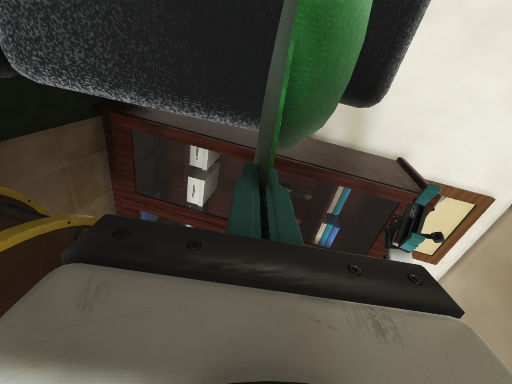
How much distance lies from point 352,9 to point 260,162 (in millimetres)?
103

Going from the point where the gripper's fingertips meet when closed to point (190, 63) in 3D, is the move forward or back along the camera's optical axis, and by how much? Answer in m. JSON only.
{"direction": "forward", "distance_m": 0.215}

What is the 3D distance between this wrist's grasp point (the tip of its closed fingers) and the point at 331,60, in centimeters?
9.4

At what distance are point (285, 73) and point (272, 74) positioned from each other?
97 millimetres

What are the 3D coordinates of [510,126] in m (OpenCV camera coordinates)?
(1.408, -0.362, 1.267)

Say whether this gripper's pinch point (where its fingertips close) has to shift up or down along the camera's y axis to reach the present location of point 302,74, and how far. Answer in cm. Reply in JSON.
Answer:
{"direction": "up", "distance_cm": 5.8}

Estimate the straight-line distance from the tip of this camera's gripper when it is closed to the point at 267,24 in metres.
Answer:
0.314

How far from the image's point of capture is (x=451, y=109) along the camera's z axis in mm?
1281

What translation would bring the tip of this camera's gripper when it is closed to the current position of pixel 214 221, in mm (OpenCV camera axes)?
(-252, 189, 1197)

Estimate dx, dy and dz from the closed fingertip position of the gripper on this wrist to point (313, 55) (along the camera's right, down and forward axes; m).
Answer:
(0.031, -0.066, -0.056)

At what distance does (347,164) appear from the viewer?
1.211 metres

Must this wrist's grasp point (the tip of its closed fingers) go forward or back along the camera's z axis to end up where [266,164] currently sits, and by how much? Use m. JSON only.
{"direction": "back", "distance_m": 0.058}

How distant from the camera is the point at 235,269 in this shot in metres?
0.062

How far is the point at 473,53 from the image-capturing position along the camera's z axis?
1.149 metres

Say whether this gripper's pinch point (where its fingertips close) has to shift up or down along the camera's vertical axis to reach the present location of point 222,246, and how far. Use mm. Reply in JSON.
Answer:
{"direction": "down", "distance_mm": 28}

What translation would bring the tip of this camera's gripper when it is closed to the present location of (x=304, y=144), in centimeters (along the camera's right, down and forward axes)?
(28.5, -26.9, 116.6)

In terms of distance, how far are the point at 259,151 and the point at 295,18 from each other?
97mm

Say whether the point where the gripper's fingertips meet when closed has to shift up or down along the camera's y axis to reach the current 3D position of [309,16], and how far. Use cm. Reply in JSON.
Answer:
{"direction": "up", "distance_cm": 8.2}

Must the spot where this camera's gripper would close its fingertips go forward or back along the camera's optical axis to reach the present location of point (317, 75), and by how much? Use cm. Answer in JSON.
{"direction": "back", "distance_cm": 5.1}

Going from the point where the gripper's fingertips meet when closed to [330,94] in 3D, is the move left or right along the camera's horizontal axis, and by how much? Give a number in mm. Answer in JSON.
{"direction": "right", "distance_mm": 49}
